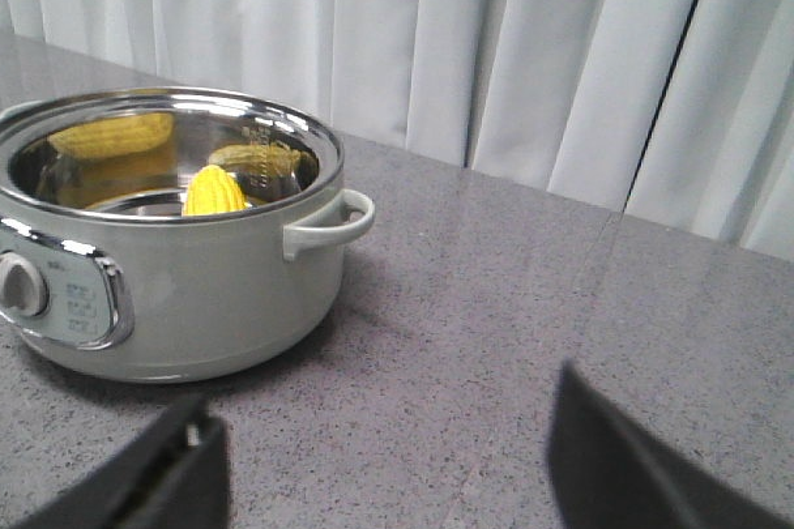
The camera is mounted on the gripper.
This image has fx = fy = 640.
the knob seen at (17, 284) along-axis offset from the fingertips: 9.4 in
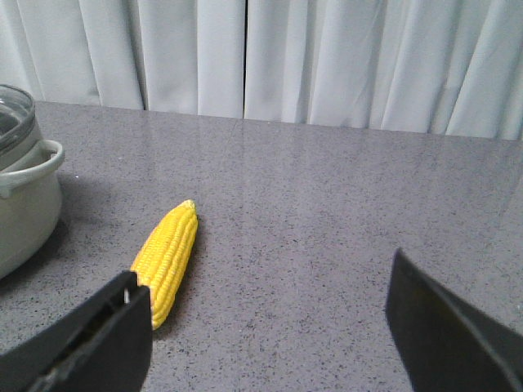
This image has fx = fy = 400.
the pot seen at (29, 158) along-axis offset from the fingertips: 10.4 in
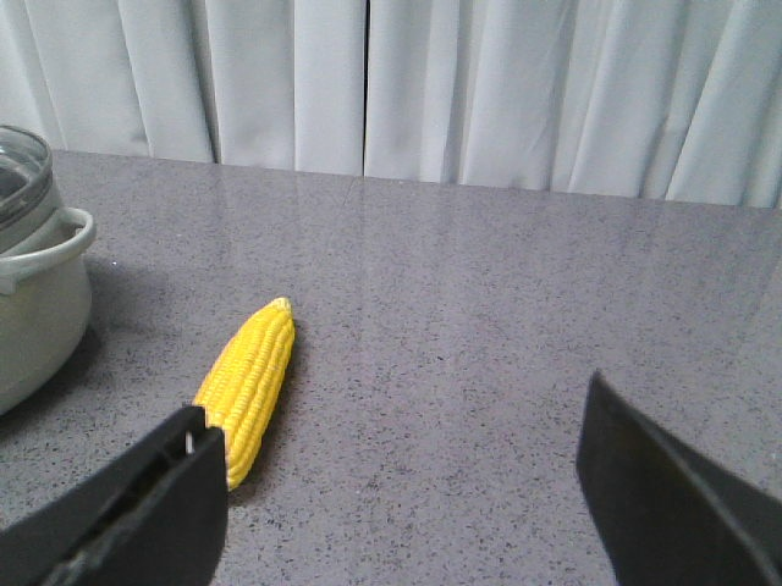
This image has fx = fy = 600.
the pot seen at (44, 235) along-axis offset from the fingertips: 10.4 in
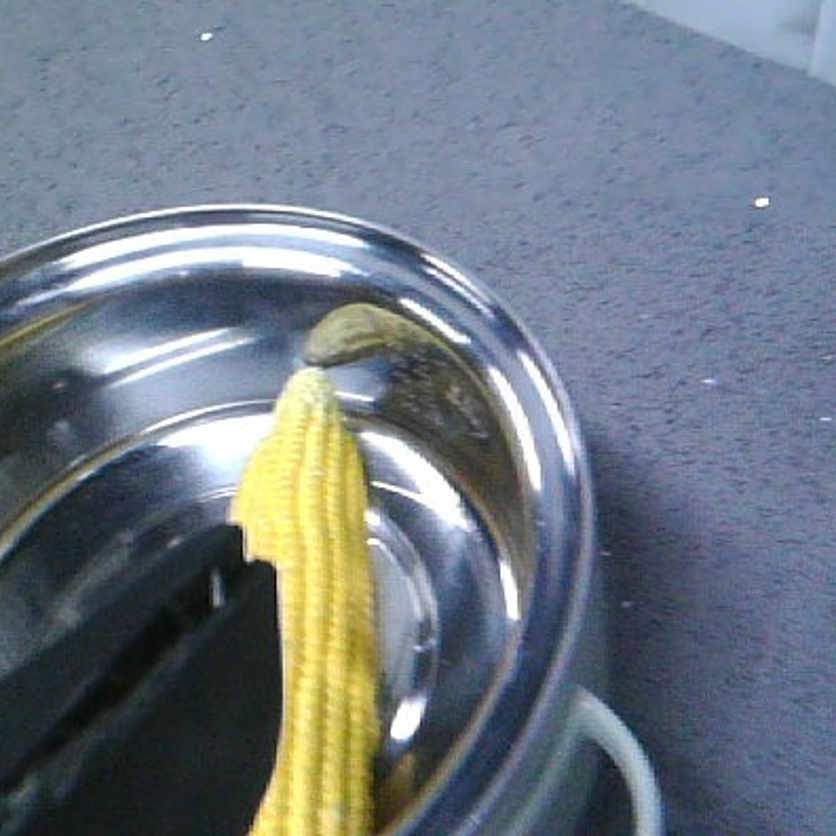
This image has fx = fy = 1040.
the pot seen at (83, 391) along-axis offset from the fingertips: 8.6 in
